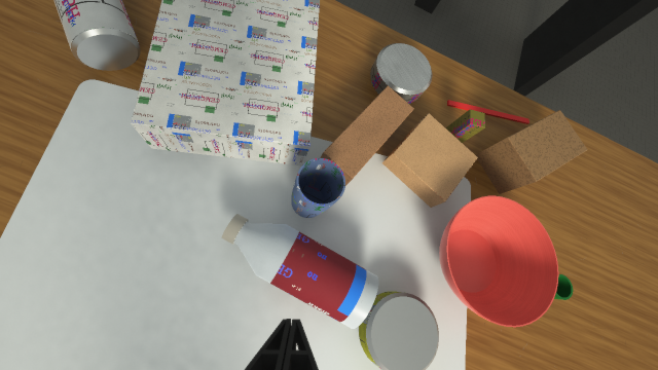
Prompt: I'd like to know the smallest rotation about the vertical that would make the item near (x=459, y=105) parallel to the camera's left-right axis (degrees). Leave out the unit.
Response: 6

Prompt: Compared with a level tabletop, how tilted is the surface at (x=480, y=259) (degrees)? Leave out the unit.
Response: 0

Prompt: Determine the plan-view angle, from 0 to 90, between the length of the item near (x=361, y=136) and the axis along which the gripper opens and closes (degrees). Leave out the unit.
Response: 51

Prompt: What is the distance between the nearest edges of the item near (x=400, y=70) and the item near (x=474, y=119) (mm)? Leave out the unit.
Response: 60

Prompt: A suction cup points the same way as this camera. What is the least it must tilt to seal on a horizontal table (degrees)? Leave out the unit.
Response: 20

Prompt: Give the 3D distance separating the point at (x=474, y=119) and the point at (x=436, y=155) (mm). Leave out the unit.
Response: 68

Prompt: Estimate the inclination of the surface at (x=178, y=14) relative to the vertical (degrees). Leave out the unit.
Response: 90

